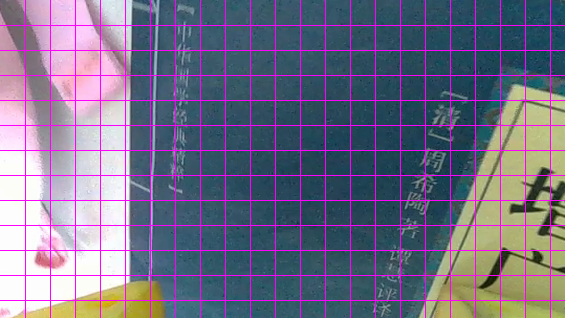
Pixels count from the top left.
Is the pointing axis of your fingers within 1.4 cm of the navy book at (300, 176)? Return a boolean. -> False
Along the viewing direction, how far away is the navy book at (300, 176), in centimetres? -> It's about 9.3 cm away.
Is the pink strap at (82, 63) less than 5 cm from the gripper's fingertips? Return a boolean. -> False
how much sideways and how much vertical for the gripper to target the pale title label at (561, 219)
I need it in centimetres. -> I'd say 4.9 cm to the right and 2.6 cm up.
